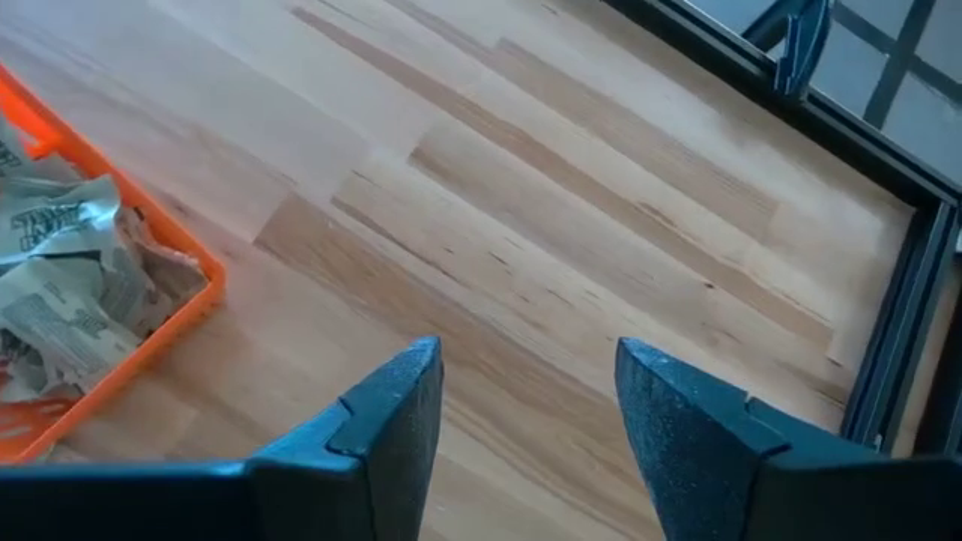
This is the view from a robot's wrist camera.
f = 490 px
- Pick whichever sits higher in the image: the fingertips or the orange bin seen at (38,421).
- The fingertips
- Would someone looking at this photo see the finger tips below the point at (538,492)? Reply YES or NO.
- NO
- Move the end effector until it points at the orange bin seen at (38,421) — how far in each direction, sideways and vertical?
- Left 21.0 centimetres, down 8.2 centimetres
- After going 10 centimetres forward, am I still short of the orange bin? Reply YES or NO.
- NO
